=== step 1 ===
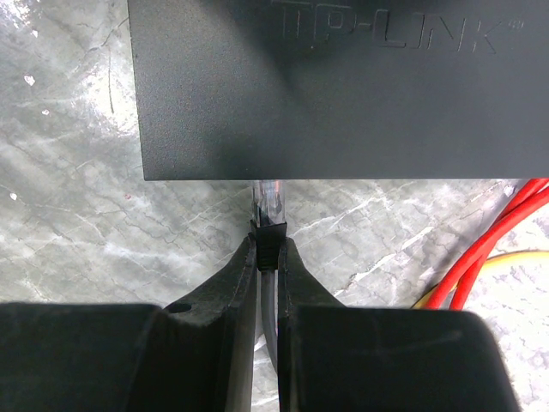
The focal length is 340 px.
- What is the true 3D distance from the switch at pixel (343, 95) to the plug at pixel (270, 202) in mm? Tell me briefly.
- Roughly 46 millimeters in a straight line.
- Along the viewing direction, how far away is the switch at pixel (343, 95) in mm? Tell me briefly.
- 111 millimeters.
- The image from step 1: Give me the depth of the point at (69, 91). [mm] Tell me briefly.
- 119 millimeters or so.
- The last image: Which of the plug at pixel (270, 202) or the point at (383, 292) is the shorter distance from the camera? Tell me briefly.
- The plug at pixel (270, 202) is nearer the lens.
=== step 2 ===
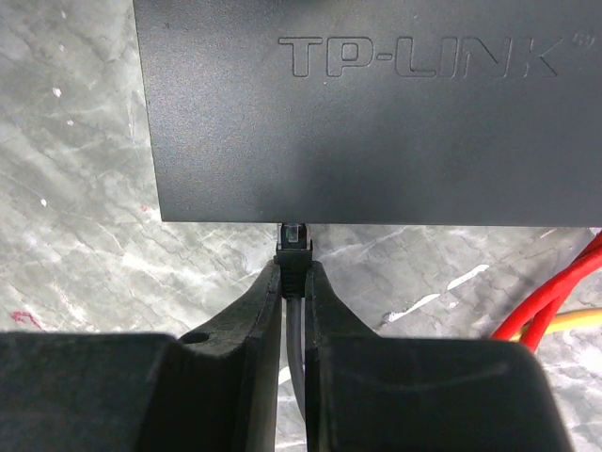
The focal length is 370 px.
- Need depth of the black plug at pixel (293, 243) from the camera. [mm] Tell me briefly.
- Maybe 132 millimeters.
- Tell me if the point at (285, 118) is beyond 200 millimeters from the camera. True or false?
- false
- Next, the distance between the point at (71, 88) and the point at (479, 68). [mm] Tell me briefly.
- I get 137 millimeters.
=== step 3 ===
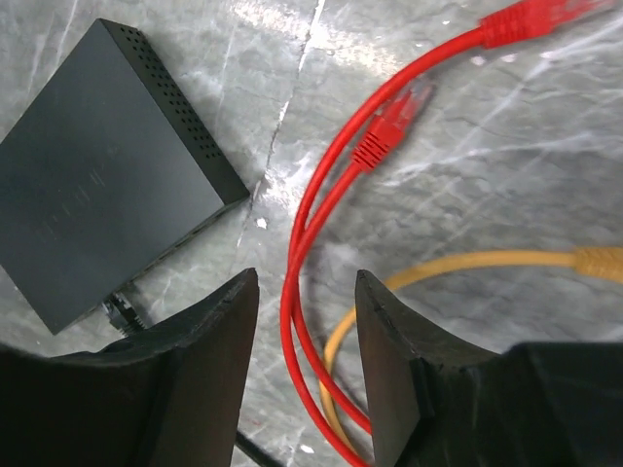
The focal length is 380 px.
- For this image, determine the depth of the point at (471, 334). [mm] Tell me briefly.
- 181 millimeters, roughly.
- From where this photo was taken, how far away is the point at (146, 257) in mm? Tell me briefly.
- It's about 194 millimeters away.
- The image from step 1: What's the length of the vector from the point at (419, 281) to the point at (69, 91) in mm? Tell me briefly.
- They're about 177 millimeters apart.
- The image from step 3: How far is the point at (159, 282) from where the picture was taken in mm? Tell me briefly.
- 231 millimeters, roughly.
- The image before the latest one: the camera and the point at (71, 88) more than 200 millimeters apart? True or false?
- false
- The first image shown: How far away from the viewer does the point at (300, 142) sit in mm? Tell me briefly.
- Estimated at 114 millimeters.
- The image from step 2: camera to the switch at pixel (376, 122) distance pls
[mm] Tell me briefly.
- It's about 111 millimeters away.
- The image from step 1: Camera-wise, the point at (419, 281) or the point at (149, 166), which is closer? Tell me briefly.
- Pretty sure it's the point at (149, 166).
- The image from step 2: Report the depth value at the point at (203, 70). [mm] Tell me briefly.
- Roughly 104 millimeters.
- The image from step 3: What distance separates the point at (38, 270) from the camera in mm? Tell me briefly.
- Around 222 millimeters.
